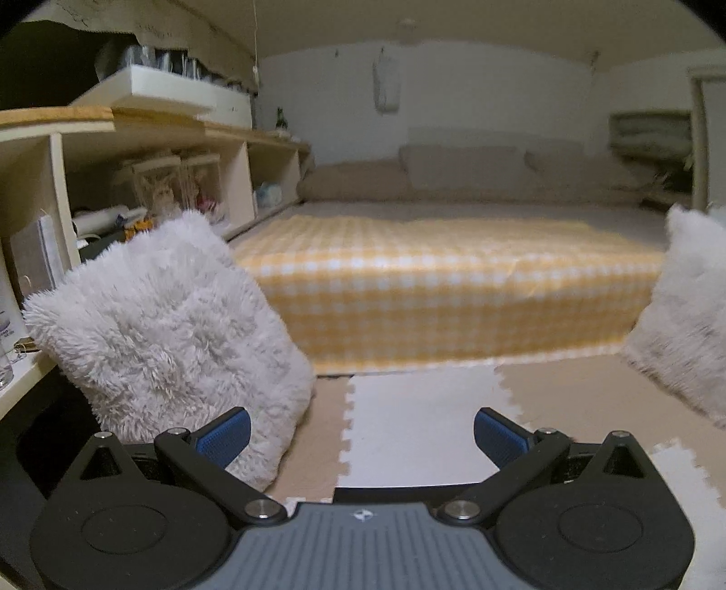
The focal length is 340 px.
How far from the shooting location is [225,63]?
1.122m

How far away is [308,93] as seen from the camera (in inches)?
62.67

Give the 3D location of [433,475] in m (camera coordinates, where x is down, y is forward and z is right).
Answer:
(0.199, 0.428, 0.100)

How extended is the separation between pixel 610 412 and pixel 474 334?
0.994 ft

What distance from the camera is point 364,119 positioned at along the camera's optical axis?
65.19 inches

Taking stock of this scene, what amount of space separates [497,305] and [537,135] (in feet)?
5.882

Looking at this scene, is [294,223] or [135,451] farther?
[294,223]

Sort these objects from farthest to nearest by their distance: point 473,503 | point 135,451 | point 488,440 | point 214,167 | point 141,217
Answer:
point 214,167
point 141,217
point 488,440
point 135,451
point 473,503

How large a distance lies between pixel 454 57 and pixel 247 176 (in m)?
1.527

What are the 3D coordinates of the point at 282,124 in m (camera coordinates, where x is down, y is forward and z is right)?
(-1.190, 1.657, -0.451)

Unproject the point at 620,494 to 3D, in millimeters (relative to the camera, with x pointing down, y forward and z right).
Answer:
(36, 52, 57)

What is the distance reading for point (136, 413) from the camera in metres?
0.294

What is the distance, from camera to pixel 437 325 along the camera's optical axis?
596 mm

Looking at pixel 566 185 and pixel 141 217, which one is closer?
pixel 141 217

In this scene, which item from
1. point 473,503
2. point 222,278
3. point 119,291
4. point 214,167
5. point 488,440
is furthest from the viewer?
point 214,167

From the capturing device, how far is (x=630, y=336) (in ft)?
1.888

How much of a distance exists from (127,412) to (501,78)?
225.0 centimetres

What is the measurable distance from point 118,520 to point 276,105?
213.4cm

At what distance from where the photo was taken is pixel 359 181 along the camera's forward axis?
5.012ft

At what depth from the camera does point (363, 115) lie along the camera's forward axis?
1.648 metres

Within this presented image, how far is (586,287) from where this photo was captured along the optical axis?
52.7cm

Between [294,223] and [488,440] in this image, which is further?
[294,223]

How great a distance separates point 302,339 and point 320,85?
1706 mm
